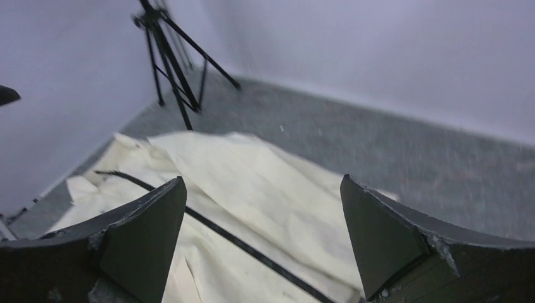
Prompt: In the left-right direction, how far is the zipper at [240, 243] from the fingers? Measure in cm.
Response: 4.6 left

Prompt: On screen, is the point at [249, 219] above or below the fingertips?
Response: below

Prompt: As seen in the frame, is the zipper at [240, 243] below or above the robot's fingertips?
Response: below

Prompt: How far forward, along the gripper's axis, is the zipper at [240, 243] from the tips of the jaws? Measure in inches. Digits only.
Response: 4.1

